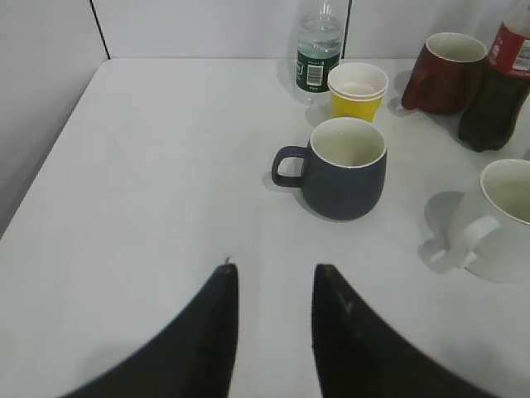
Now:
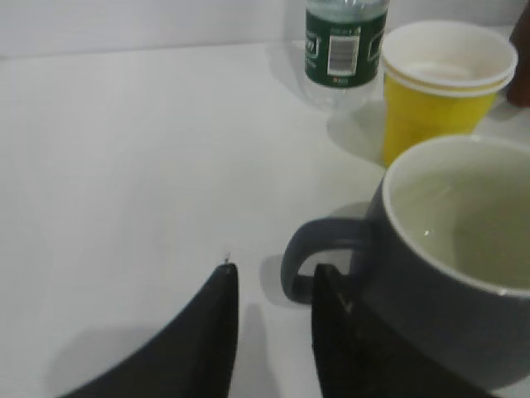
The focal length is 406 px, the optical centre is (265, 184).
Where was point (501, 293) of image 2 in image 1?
[344, 168]
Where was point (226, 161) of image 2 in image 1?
[248, 127]
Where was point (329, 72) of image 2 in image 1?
[307, 83]
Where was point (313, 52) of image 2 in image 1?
[299, 72]
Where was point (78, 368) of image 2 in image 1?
[184, 205]
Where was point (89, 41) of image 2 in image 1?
[166, 51]
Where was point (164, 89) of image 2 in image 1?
[213, 84]
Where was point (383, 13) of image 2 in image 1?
[337, 54]
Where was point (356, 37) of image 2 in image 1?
[321, 66]
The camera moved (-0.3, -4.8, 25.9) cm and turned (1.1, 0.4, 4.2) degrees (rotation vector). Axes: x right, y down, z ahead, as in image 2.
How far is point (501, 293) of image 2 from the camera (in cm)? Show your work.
Match in image 1: (344, 168)
Lens distortion: small
Without the rotation = (344, 168) rotated by (-1.1, -0.4, -4.2) degrees = (340, 170)
Shift in x = 340 - 501 = -161 px
Pixels from centre = 340 - 265 = 75 px
Depth = (focal length × move right - pixels from centre × move ahead) / shift = (406 × (-0.3) - 75 × 25.9) / (-161) = (-121.8 - 1942.5) / (-161) = -2064.3 / (-161) = 12.8 cm
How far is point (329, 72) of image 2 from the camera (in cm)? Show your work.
Match in image 1: (307, 83)
Lens distortion: small
Without the rotation = (307, 83) rotated by (-1.1, -0.4, -4.2) degrees = (297, 89)
Shift in x = 297 - 329 = -32 px
Pixels from centre = 297 - 265 = 32 px
Depth = (focal length × move right - pixels from centre × move ahead) / shift = (406 × (-0.3) - 32 × 25.9) / (-32) = (-121.8 - 828.8) / (-32) = -950.6 / (-32) = 29.7 cm
